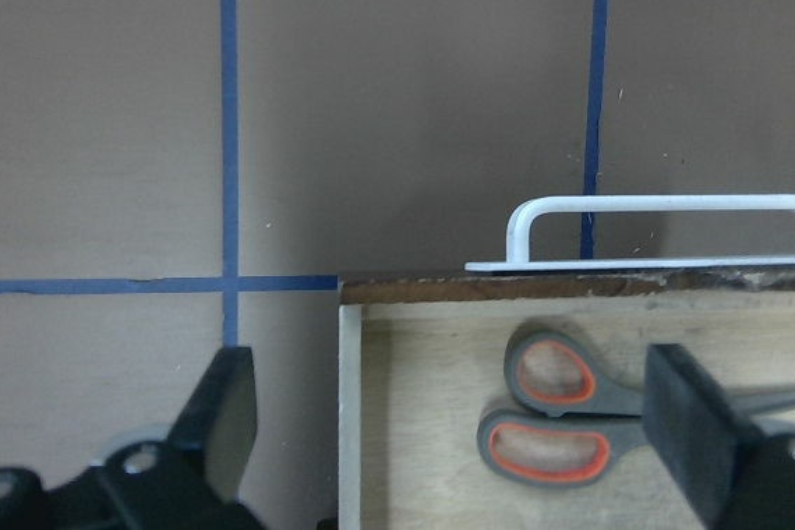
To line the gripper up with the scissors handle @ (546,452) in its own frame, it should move 59 millimeters to the right and 131 millimeters down.
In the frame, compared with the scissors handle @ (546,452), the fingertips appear higher.
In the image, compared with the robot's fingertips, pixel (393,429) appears lower.
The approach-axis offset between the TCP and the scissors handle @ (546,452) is 158 millimeters.
